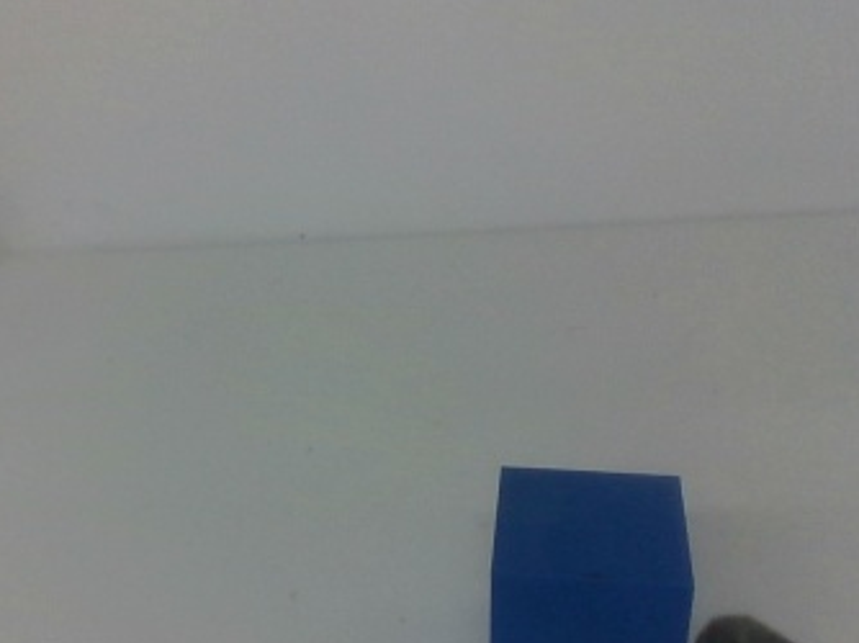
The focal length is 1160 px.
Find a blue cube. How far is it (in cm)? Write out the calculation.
Pixel: (592, 556)
Edges: (493, 592), (691, 603)
Size in pixels = √((691 − 493)² + (603 − 592)²) = 198 px
Actual size ≈ 5.0 cm
Depth = focal length × actual size / size in pixels = 1160 × 5.0 / 198 = 29.3 cm
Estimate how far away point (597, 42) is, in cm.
57.3
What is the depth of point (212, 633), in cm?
37.3
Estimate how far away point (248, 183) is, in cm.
62.1
